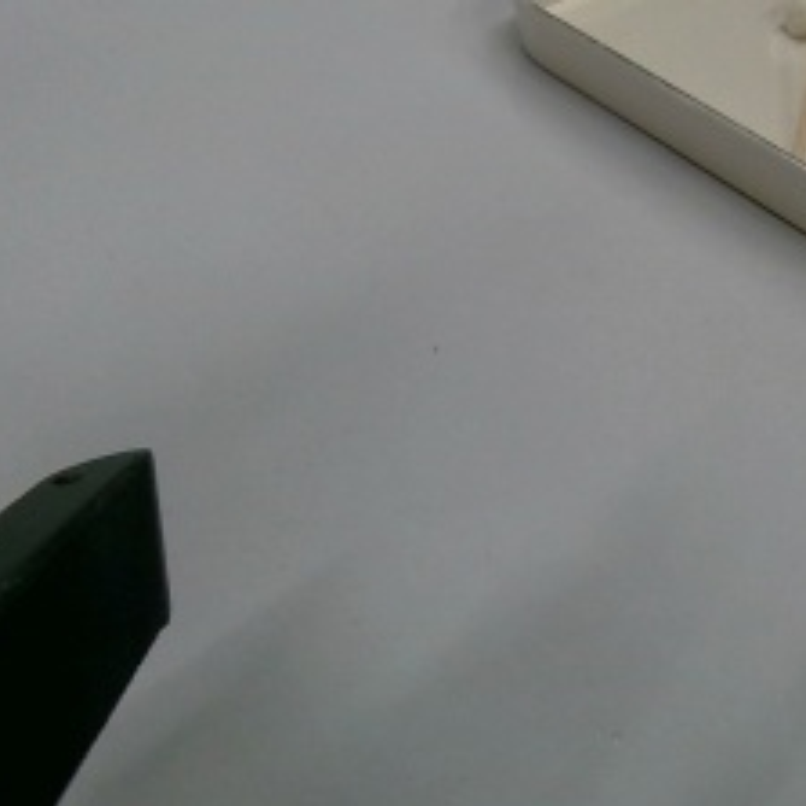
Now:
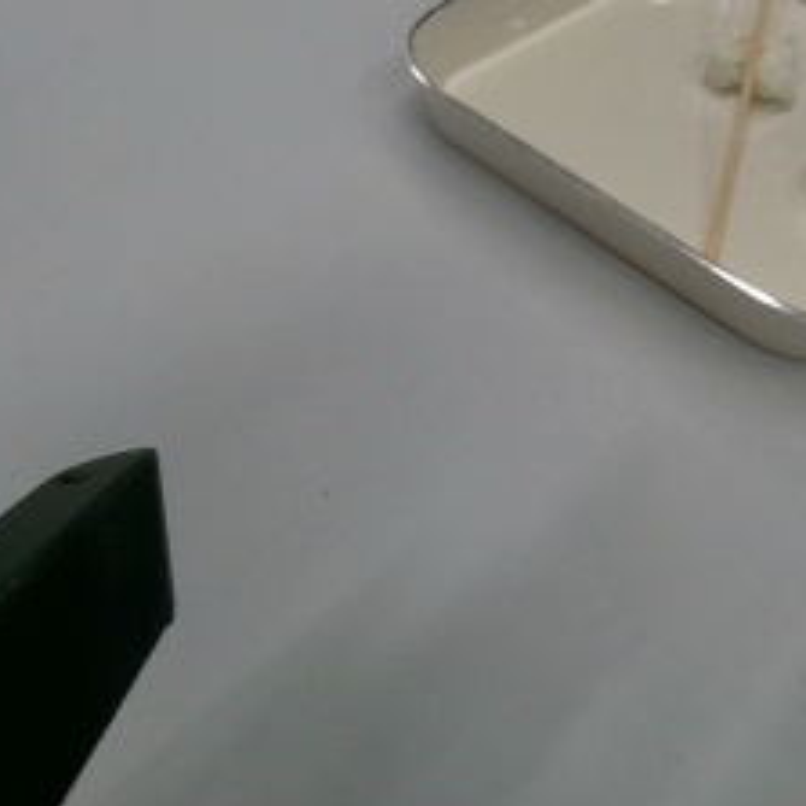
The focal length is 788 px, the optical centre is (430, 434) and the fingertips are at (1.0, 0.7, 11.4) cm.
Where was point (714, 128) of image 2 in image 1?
[792, 71]
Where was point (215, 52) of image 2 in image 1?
out of view
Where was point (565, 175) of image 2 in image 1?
[660, 83]
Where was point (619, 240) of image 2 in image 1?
[710, 149]
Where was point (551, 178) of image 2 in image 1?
[648, 88]
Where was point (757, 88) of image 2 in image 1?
out of view
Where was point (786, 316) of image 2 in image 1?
out of view
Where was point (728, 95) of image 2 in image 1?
out of view
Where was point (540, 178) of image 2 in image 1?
[636, 90]
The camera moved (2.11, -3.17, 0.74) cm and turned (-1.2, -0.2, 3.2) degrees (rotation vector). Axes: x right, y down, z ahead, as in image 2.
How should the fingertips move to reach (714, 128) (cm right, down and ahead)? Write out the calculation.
Same point in image 1: (792, 71)
Lens distortion: small
With the camera's turn undone = (792, 71) rotated by (1.2, 0.2, -3.2) degrees = (778, 30)
Parallax in y = 30 - 128 = -98 px
Pixels from centre = 30 - 434 = -404 px
Depth = (focal length * move down - pixels from centre * move ahead) / parallax = (788 * (-3.17) - (-404) * 0.74) / (-98) = (-2497.96 - (-298.96)) / (-98) = -2199 / (-98) = 22.4 cm
Right of the camera = (x - centre x) * depth / focal length = (714 - 430) * 22.4 / 788 = 8.1 cm
Down from the camera = (y - centre y) * depth / focal length = (128 - 434) * 22.4 / 788 = -8.7 cm
From the fingertips = (right, down, depth) - fingertips = (8.1, -8.7, 22.4) - (1.0, 0.7, 11.4) = (7.1, -9.4, 11.0) cm
Between the fingers? no
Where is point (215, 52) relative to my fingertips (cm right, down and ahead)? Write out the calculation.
Same point in image 1: out of view, so can't triangulate
Depth by eye ~ 23.4 cm
Right of the camera ~ -6.5 cm
Down from the camera ~ -11.5 cm
From the fingertips = (right, down, depth) - fingertips = (-6.5, -11.5, 23.4) - (1.0, 0.7, 11.4) = (-7.5, -12.2, 12.0) cm
Between the fingers? no
